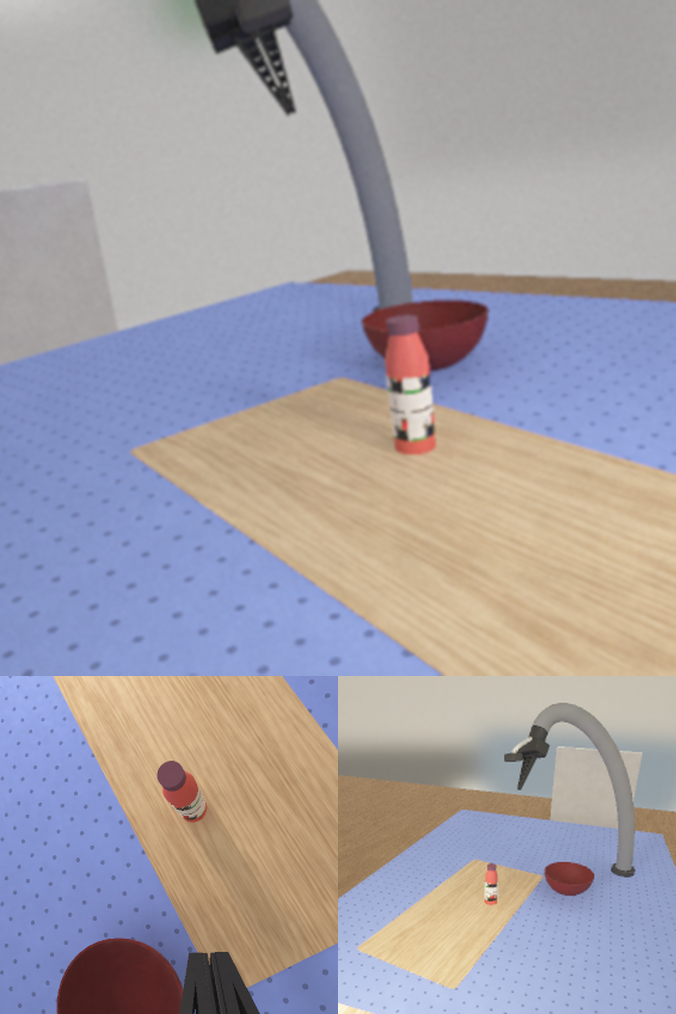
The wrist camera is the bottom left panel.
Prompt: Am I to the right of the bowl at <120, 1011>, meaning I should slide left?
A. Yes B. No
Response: A

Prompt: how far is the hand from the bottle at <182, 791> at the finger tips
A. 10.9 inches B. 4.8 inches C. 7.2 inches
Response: A

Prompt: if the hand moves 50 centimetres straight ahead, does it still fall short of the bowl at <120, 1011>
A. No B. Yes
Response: A

